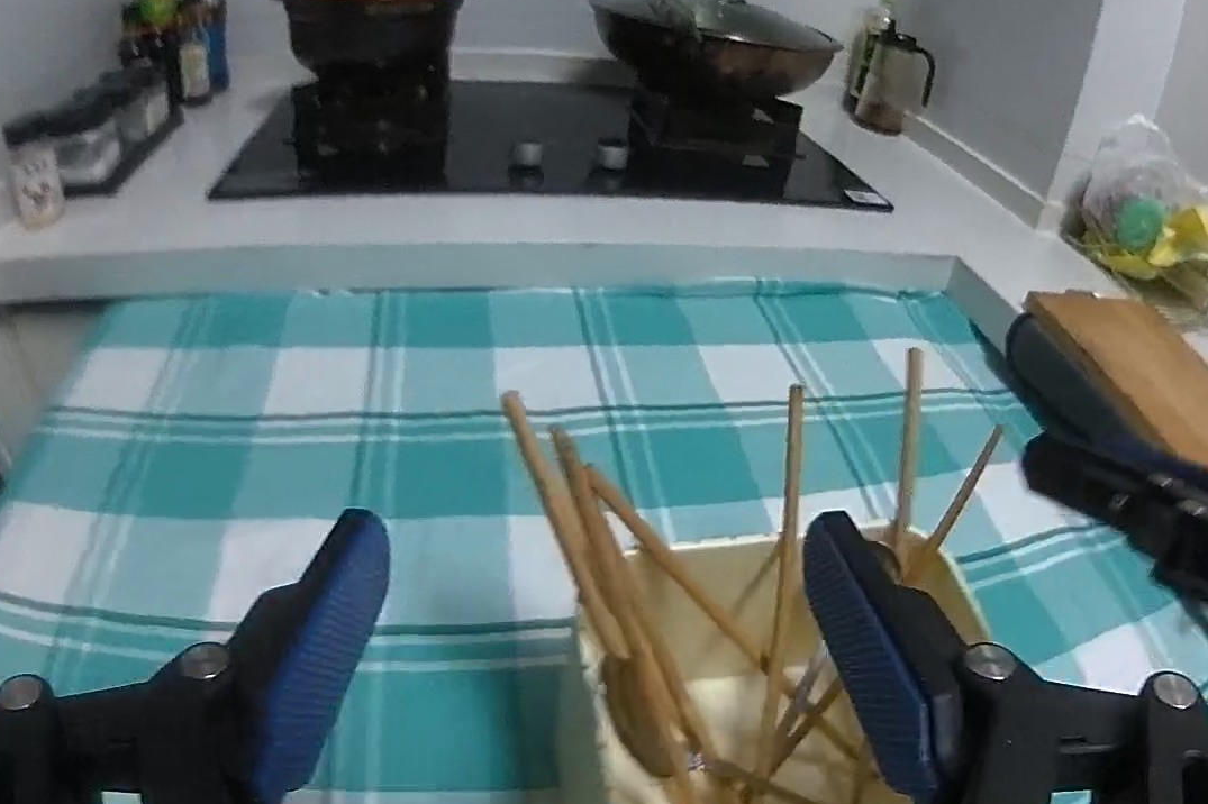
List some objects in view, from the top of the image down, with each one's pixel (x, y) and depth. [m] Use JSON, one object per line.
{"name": "seasoning jar", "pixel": [148, 108], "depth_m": 0.703}
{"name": "black gas stove", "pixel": [426, 131], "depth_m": 0.760}
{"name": "seasoning jar", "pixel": [83, 131], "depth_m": 0.558}
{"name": "seasoning jar", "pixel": [35, 179], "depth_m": 0.508}
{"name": "wooden chopstick", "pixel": [561, 514], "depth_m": 0.228}

